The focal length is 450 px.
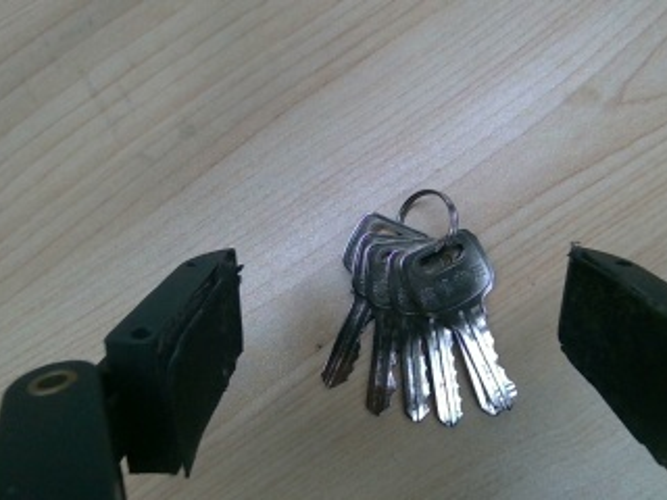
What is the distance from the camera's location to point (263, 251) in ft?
0.46

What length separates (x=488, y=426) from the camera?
0.12m

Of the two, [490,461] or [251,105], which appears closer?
[490,461]

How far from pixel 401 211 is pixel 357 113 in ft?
0.11

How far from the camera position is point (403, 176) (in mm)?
137

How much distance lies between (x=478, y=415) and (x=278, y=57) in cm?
12.5

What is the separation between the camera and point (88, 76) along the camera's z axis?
0.15 m

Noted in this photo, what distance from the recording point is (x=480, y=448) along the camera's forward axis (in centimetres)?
12.4

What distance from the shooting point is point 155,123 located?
0.489ft

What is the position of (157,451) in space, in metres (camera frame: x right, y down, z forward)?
(-0.027, 0.031, 0.070)

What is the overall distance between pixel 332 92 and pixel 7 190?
0.367 feet

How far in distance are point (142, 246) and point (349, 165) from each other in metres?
0.07

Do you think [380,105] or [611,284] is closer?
[611,284]

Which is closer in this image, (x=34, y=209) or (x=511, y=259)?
(x=511, y=259)

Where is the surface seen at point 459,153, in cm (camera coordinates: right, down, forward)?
(3.8, -2.9, 13.5)

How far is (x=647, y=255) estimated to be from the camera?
0.12 metres

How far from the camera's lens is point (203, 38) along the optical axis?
0.494ft
